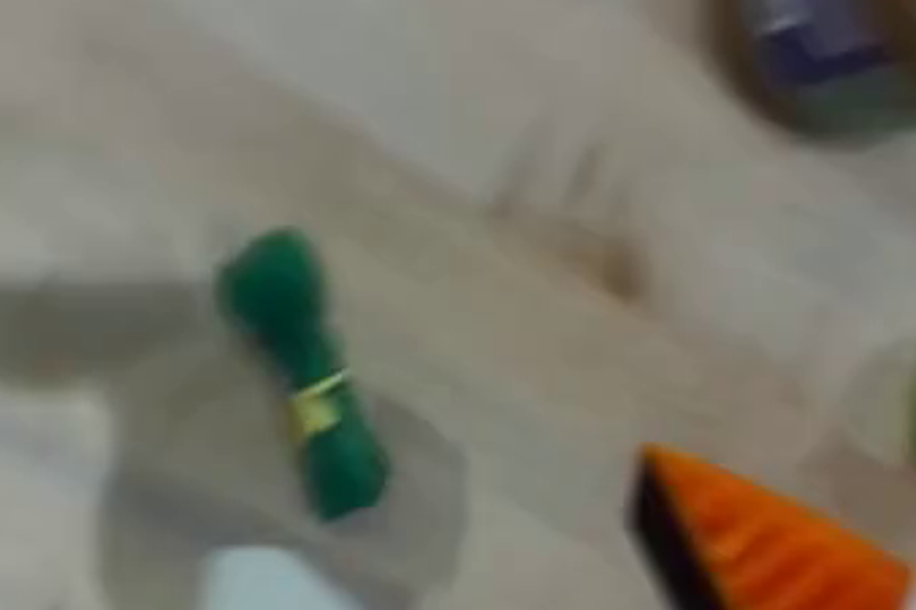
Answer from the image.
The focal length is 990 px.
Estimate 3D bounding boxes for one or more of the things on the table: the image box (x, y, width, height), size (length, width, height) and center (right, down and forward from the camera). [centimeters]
green thread bundle: [220, 228, 170, 293], [9.9, 3.5, 2.2], [-5.4, 2.5, 34.4] cm

